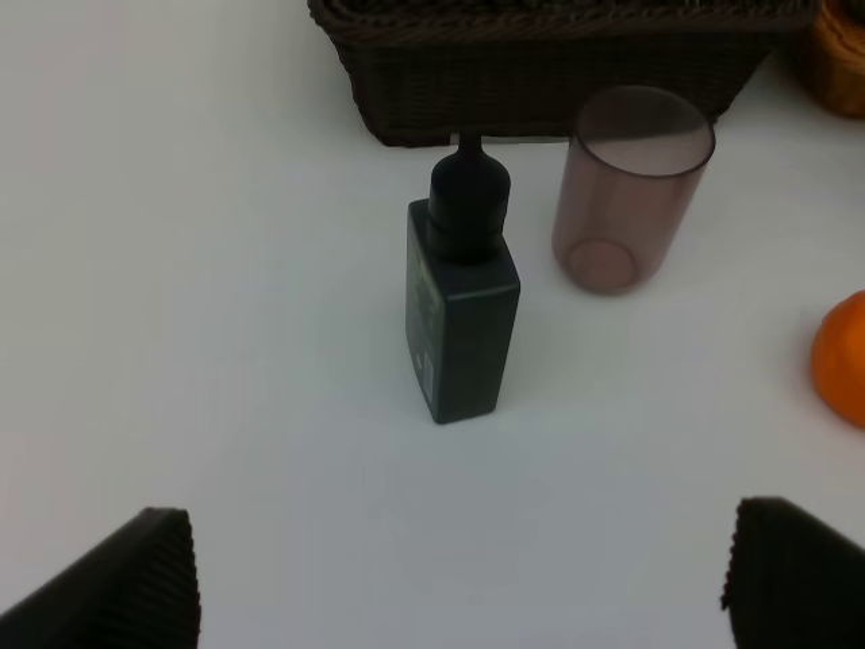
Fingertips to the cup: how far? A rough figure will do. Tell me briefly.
30 centimetres in a straight line.
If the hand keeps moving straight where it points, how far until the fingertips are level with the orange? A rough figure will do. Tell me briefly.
Approximately 26 centimetres.
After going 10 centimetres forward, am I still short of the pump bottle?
Yes.
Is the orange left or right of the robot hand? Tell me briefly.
Easy: right.
